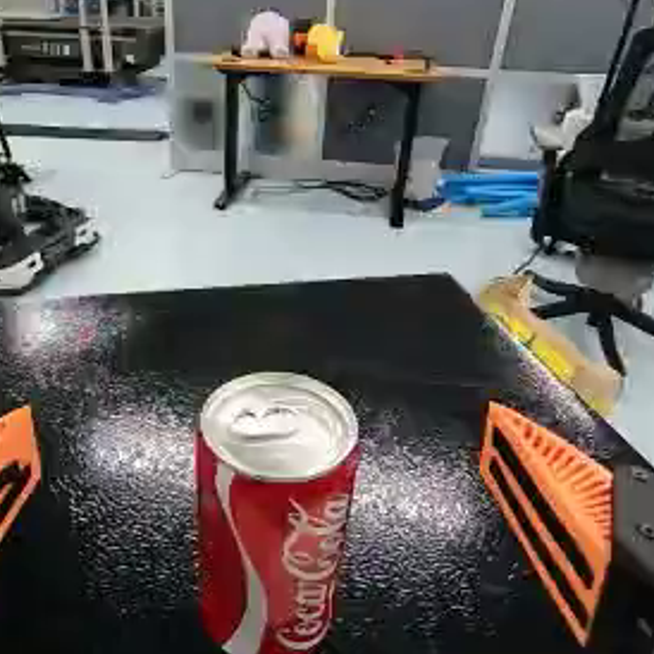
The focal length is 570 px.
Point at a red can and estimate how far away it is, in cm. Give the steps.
Location: (275, 442)
Endpoints: (199, 519), (347, 519)
Size in the image = 347 - 199 = 148 px
True size ≈ 5.0 cm
Distance from the camera = focal length · true size / size in the image = 570 · 5.0 / 148 = 19.3 cm
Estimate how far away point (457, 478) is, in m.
0.31
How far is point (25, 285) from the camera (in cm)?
208.3
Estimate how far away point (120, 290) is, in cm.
210.4
